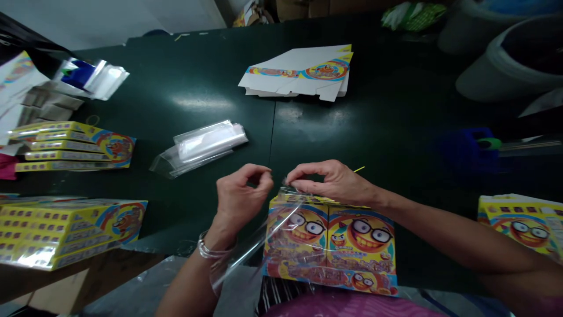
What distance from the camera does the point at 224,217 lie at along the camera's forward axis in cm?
17.8

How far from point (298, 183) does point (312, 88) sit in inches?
17.15

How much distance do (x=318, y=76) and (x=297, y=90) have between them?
0.307 feet

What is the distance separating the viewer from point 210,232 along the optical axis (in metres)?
0.188

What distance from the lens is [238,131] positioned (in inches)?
17.34

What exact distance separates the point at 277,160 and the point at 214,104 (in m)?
0.376

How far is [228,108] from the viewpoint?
506 mm

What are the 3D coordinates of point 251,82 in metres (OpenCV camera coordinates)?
(-0.098, -0.353, 0.481)

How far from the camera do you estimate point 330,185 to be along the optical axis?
171 mm

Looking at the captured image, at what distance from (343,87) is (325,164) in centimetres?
42.8

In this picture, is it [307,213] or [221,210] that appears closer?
[221,210]

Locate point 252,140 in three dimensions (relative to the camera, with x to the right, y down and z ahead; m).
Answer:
(-0.091, -0.078, 0.459)

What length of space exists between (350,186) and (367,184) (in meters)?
0.023

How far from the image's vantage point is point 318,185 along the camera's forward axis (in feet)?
0.579

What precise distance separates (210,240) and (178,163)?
1.283 ft

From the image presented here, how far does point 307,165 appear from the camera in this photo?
0.184 metres

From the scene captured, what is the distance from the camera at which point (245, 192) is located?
175 mm

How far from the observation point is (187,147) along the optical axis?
17.92 inches

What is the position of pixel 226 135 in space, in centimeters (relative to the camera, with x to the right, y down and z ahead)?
(-17.2, -9.9, 44.4)
